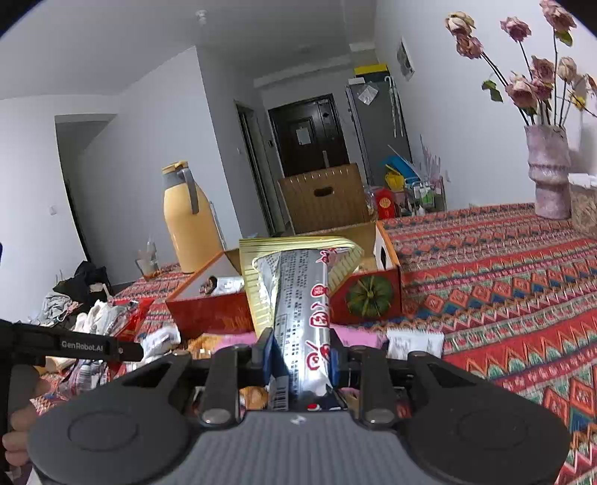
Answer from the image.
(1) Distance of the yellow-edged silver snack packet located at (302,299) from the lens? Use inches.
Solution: Roughly 5.3in
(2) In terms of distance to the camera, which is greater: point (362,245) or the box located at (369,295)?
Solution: Point (362,245)
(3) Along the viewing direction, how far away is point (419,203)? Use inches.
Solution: Roughly 76.2in
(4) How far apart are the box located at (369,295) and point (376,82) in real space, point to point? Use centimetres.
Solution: Roughly 314.7cm
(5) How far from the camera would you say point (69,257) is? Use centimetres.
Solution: Roughly 207.3cm
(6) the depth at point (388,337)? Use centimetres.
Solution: Roughly 27.4cm
